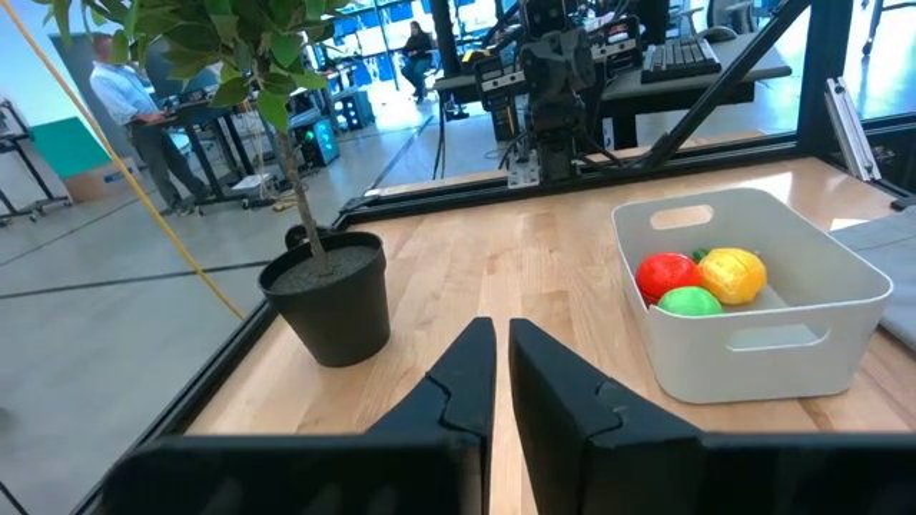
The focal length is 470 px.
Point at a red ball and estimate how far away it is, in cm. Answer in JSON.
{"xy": [666, 272], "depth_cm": 39.4}
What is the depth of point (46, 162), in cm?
496.3
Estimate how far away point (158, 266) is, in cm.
327.8
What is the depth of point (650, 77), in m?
0.980
